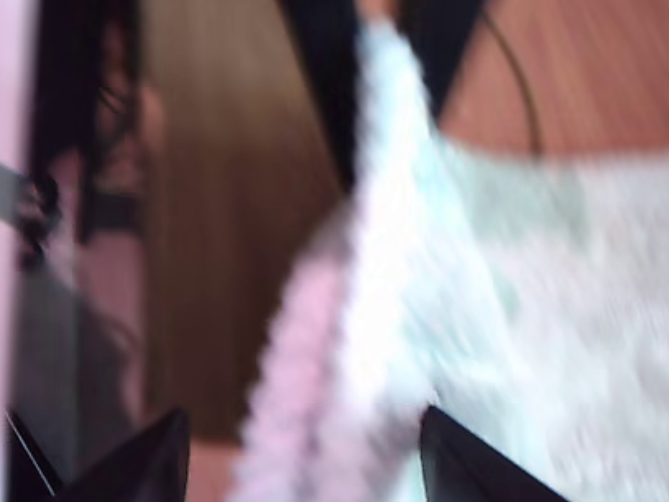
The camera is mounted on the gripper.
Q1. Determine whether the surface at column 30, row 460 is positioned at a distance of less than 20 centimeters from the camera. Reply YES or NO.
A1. YES

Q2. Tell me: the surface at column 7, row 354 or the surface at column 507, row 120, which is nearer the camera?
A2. the surface at column 7, row 354

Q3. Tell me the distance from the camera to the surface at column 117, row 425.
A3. 17.4 centimeters

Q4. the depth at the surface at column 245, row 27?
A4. 25.7 centimeters

